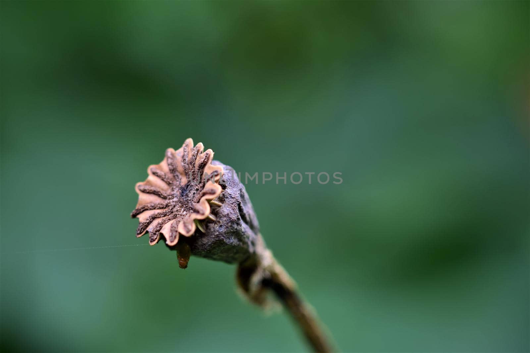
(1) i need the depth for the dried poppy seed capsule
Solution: Approximately 6.9 centimetres
